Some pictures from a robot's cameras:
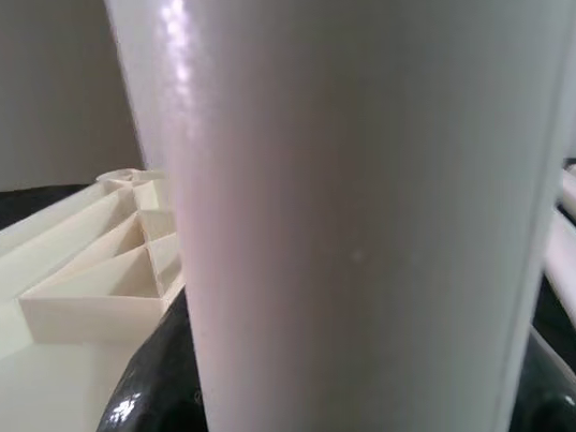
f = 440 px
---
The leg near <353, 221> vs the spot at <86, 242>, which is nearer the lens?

Comparing the leg near <353, 221> with the spot at <86, 242>, the nearer to the camera is the leg near <353, 221>.

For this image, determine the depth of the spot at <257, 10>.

Measured from the camera, the spot at <257, 10> is 0.045 metres away.

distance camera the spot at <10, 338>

The spot at <10, 338> sits 0.249 metres from the camera.

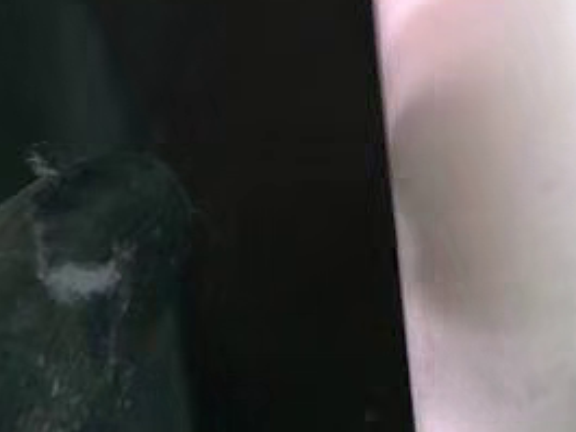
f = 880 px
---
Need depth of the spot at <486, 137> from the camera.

The camera is separated from the spot at <486, 137> by 0.095 metres.

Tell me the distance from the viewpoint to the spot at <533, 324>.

The spot at <533, 324> sits 0.086 metres from the camera.

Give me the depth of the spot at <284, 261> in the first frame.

Looking through the camera, the spot at <284, 261> in the first frame is about 0.053 metres away.

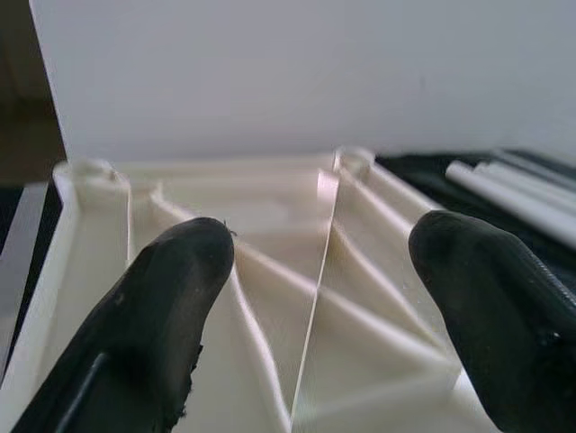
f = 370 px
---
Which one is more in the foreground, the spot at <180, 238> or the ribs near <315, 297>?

Of the spot at <180, 238> and the ribs near <315, 297>, the camera is closer to the spot at <180, 238>.

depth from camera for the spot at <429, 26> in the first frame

The distance from the camera to the spot at <429, 26> in the first frame is 0.045 metres.

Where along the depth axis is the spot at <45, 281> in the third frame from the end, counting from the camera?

The distance between the camera and the spot at <45, 281> in the third frame from the end comes out to 0.281 metres.

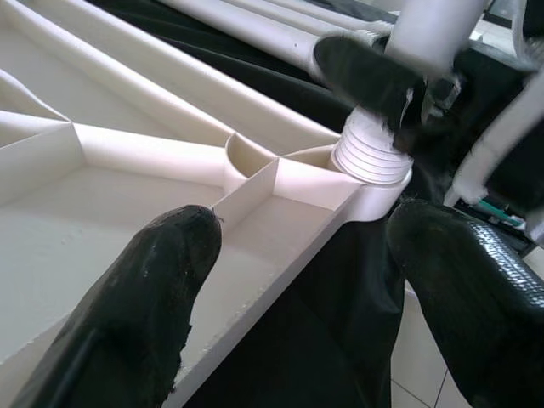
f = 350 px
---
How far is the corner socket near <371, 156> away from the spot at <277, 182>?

The Euclidean distance from the corner socket near <371, 156> to the spot at <277, 182> measures 0.067 metres.

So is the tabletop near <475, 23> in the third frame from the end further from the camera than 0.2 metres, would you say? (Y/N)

N

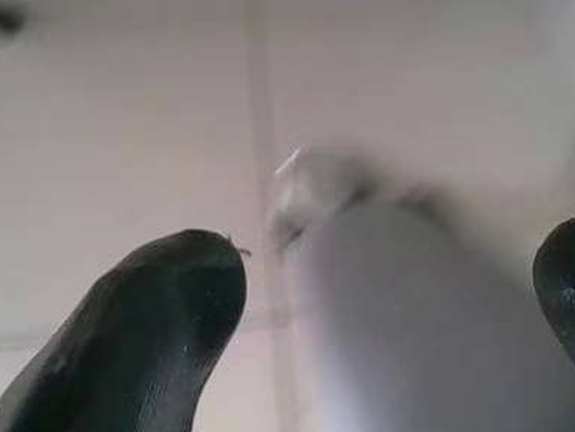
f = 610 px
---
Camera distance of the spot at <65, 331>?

The spot at <65, 331> is at a depth of 0.071 metres.

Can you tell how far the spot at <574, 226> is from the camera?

The spot at <574, 226> has a depth from the camera of 0.092 metres.

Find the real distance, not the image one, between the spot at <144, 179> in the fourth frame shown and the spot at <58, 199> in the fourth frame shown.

Taking depth into account, the spot at <144, 179> in the fourth frame shown and the spot at <58, 199> in the fourth frame shown are 0.054 metres apart.

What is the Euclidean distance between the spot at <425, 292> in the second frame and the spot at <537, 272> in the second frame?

The distance of the spot at <425, 292> in the second frame from the spot at <537, 272> in the second frame is about 0.013 metres.

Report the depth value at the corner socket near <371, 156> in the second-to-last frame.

The estimated depth of the corner socket near <371, 156> in the second-to-last frame from the camera is 0.229 metres.

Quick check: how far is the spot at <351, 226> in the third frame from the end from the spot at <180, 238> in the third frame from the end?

In the real scene, the spot at <351, 226> in the third frame from the end and the spot at <180, 238> in the third frame from the end are separated by 0.327 metres, point to point.

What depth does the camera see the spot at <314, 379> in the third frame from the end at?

From the lens, the spot at <314, 379> in the third frame from the end is about 0.204 metres away.

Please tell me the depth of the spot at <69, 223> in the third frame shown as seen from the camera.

Looking through the camera, the spot at <69, 223> in the third frame shown is about 0.327 metres away.

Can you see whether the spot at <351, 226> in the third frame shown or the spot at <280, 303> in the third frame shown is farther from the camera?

Between the spot at <351, 226> in the third frame shown and the spot at <280, 303> in the third frame shown, the one lying at greater depth is the spot at <351, 226> in the third frame shown.

